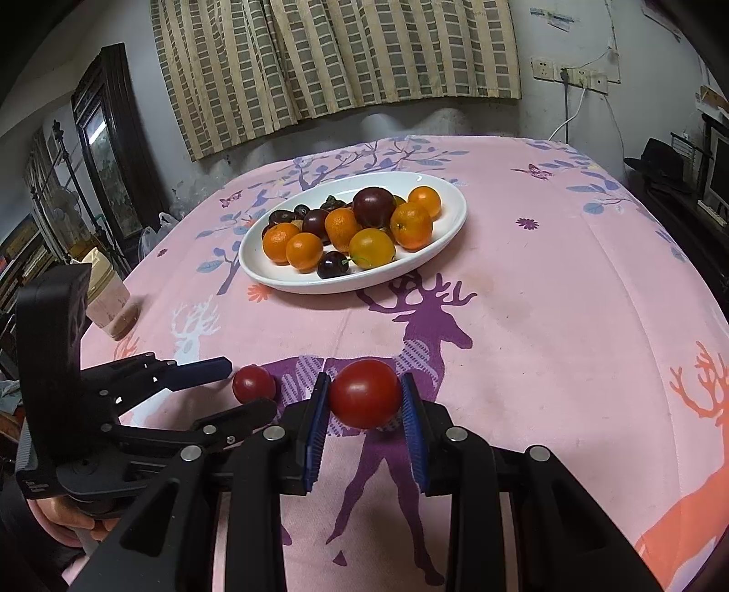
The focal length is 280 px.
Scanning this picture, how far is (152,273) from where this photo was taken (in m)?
0.389

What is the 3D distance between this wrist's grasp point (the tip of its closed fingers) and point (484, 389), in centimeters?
7.6

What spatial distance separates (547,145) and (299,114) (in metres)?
0.808

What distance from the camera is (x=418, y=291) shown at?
0.228m

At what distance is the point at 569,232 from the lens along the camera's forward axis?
0.235 m

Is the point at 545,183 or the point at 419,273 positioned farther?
the point at 545,183

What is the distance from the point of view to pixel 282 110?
2.441ft

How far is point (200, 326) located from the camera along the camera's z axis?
26.1cm

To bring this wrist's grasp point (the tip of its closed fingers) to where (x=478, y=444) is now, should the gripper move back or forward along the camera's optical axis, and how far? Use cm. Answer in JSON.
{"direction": "back", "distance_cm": 6.0}

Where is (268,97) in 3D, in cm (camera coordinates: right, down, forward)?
(-33.7, -73.3, 71.6)

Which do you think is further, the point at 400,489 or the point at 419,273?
the point at 419,273

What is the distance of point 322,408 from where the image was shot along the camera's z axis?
3.86 inches

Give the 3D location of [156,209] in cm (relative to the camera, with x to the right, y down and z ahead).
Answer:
(-119.5, -57.4, 119.0)

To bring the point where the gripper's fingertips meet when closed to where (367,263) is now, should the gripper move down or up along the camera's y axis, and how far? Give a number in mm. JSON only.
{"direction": "up", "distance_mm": 76}

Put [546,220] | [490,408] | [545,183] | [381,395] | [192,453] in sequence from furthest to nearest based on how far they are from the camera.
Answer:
[545,183] → [546,220] → [490,408] → [381,395] → [192,453]

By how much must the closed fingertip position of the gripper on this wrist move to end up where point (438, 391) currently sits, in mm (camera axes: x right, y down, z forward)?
(43, 13, 34)

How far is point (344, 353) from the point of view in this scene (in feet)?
0.654

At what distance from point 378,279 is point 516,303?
0.359 ft

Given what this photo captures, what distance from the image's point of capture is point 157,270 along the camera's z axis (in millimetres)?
391

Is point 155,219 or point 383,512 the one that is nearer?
point 383,512

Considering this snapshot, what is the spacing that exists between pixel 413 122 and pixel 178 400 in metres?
1.085

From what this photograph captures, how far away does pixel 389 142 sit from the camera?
540 millimetres

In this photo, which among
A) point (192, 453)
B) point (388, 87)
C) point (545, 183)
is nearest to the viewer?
point (192, 453)

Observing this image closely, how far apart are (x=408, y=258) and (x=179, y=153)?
1579mm

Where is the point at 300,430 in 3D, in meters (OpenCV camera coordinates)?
(-0.021, 0.038, 0.080)

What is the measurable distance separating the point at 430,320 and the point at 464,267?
0.226 ft

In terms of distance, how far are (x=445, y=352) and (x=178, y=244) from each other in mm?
517
